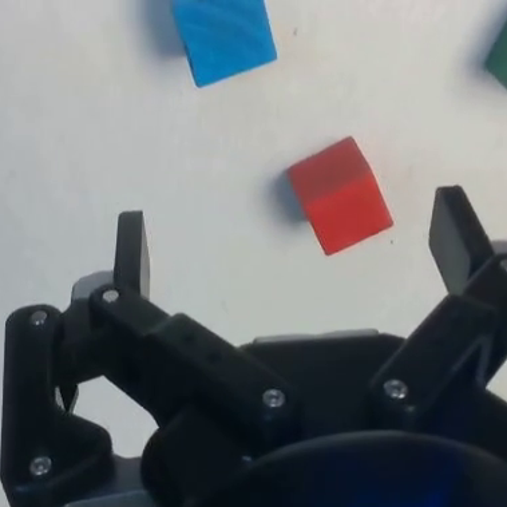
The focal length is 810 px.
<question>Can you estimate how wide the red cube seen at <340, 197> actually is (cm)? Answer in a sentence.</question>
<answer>From the image, the width of the red cube seen at <340, 197> is estimated at 5.1 cm.</answer>
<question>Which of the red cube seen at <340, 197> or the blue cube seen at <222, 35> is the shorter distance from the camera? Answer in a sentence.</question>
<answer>Depth-wise, of the red cube seen at <340, 197> and the blue cube seen at <222, 35>, the nearer is the blue cube.</answer>
